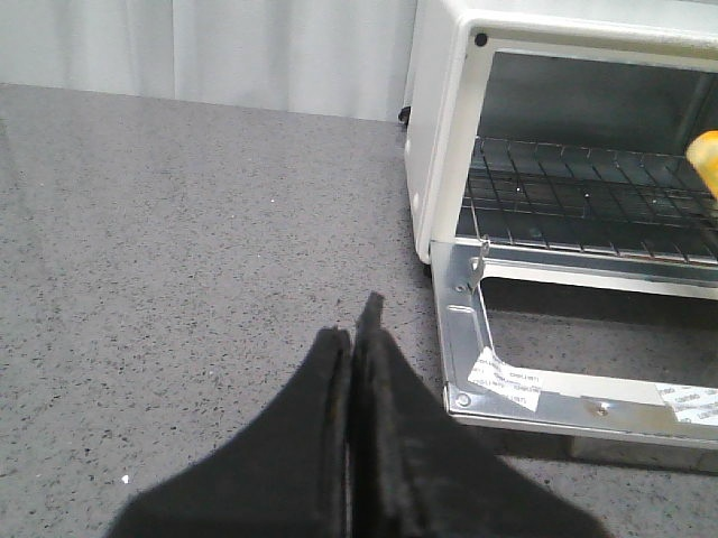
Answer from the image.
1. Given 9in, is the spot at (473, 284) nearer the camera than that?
No
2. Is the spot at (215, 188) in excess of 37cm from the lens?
Yes
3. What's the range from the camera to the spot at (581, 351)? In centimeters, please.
38.5cm
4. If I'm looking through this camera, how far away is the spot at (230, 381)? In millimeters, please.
333mm
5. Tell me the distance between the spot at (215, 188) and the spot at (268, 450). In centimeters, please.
50.2cm
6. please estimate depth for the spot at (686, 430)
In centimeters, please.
28.7cm
